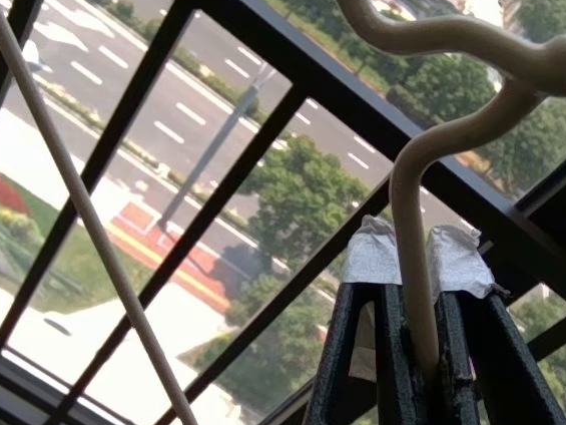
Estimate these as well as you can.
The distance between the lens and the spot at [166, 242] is 26.4 inches.
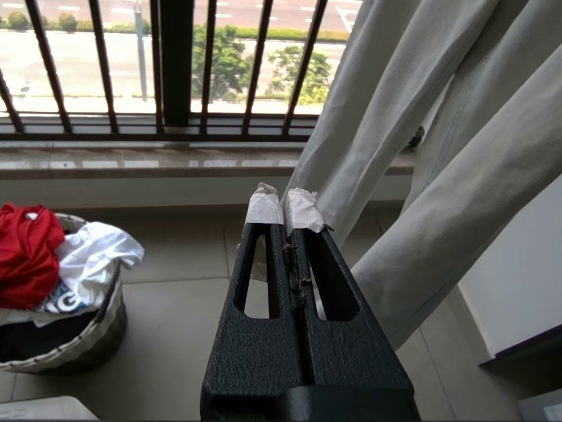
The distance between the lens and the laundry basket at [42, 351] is 26.0 inches.
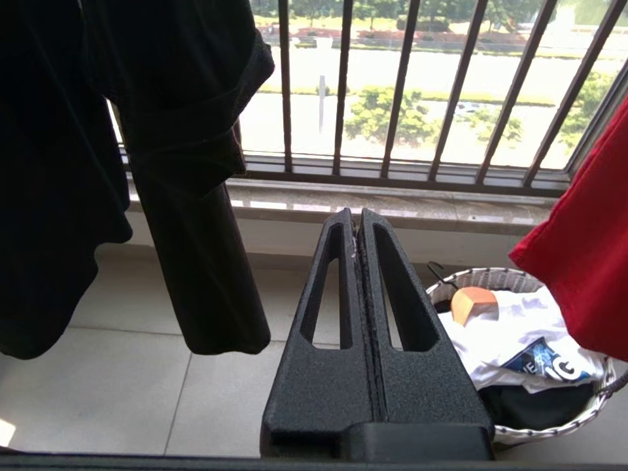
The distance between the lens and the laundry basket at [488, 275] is 37.4 inches.
